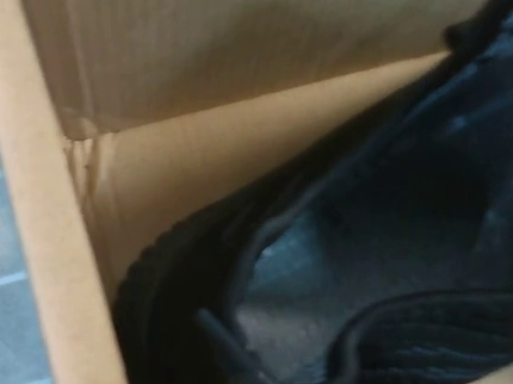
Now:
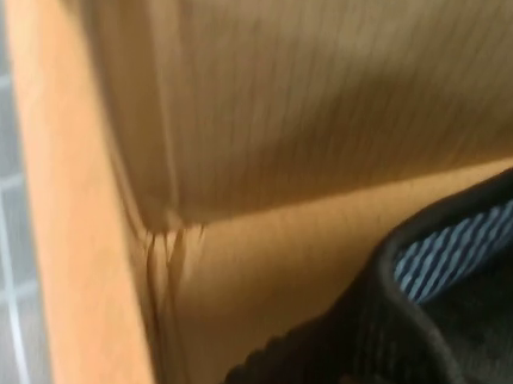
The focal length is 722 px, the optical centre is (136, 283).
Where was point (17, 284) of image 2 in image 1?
out of view
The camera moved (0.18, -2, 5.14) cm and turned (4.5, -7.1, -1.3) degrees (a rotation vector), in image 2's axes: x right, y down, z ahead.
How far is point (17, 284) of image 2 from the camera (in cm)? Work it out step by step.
Match in image 1: out of view, so can't triangulate
Estimated depth: about 24.6 cm
